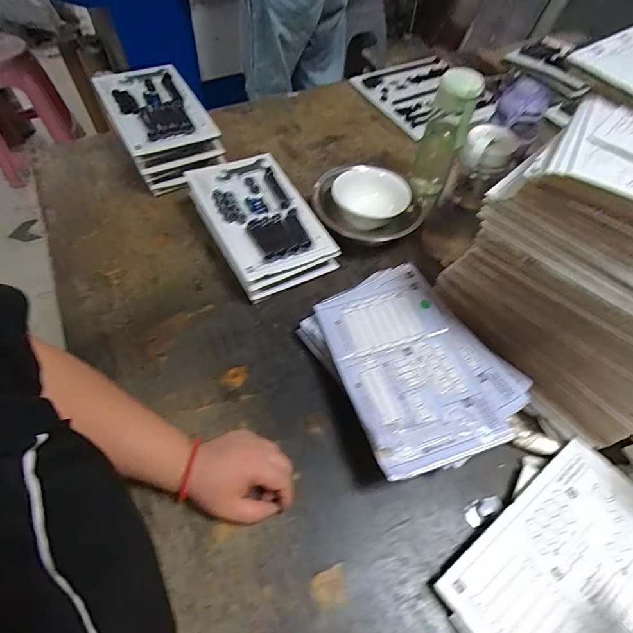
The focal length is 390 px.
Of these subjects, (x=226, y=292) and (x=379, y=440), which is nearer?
(x=379, y=440)

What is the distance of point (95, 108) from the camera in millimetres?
1843

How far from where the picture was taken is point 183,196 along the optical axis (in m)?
0.69

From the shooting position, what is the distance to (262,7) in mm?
1089

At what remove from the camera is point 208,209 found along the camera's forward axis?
598mm

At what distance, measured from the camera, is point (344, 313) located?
521mm

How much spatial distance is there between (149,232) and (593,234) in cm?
61.9

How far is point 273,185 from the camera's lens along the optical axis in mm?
657

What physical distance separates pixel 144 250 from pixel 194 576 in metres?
0.48

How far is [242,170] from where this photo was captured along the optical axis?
0.65 metres

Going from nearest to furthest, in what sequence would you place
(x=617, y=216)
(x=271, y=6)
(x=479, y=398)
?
(x=617, y=216)
(x=479, y=398)
(x=271, y=6)

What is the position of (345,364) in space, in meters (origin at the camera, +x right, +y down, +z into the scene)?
(0.036, 0.059, 0.483)

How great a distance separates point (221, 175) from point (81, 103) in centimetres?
201.8

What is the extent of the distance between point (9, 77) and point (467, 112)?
1.66 m

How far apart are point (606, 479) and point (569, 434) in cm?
5.7

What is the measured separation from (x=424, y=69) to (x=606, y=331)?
2.954 ft

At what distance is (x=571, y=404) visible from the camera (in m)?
0.48

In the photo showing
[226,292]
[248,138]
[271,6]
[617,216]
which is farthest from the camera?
[271,6]

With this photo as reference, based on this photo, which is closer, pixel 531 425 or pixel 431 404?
pixel 431 404

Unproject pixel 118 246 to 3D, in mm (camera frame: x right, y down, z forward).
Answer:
(-333, -117, 663)

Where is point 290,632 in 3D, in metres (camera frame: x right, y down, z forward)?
(-0.025, 0.308, 0.383)

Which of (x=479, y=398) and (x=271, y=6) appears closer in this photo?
(x=479, y=398)

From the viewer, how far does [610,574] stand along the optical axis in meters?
0.39
